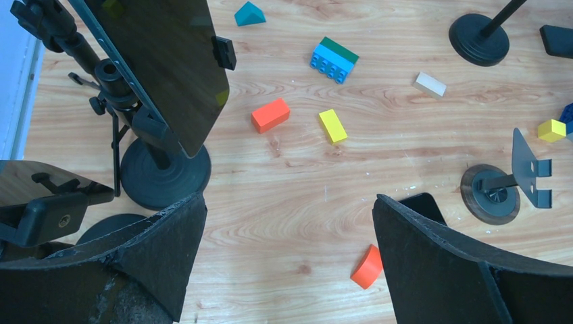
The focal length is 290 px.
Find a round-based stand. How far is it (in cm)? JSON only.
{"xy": [492, 205], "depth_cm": 42.3}
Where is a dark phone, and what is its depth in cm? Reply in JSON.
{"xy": [420, 202], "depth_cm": 41.1}
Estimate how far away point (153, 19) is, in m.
0.138
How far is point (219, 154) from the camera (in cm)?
40.4
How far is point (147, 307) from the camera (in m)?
0.089
